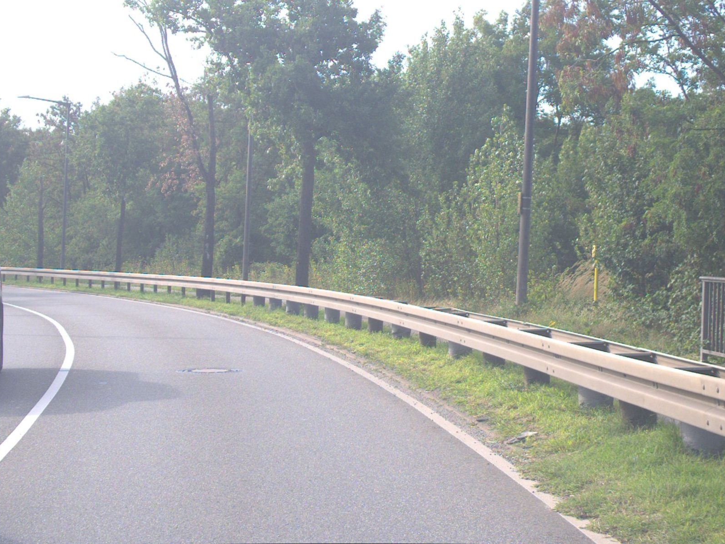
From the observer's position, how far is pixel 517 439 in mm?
11706

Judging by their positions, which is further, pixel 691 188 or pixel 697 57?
pixel 697 57

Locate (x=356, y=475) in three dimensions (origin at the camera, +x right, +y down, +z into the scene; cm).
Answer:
(-4, 137, 1055)

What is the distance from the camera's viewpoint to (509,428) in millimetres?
12236

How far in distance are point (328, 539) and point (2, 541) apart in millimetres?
1737

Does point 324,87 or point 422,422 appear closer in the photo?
point 422,422

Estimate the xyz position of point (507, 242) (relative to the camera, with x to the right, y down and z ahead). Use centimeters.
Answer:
(384, -78, 4103)

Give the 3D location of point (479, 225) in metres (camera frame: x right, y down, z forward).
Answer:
(3.08, -1.20, 40.84)

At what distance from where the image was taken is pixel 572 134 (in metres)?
61.4

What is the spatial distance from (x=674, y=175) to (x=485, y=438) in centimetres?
1332

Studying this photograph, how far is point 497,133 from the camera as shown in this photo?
4485cm

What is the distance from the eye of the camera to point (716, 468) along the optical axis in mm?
9504

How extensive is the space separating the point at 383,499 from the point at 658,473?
1.67m

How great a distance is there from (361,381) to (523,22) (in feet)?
152

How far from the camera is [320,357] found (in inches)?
840

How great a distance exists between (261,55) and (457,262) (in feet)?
37.9

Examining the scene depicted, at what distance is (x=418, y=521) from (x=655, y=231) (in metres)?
15.8

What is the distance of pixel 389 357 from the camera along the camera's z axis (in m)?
19.6

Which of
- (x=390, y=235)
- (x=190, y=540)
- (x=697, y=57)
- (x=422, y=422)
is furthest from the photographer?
(x=390, y=235)

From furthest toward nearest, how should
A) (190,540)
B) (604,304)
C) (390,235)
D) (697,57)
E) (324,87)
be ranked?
1. (390,235)
2. (324,87)
3. (604,304)
4. (697,57)
5. (190,540)

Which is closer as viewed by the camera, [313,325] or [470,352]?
[470,352]

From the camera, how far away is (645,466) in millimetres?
9564

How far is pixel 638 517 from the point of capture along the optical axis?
8.33 m
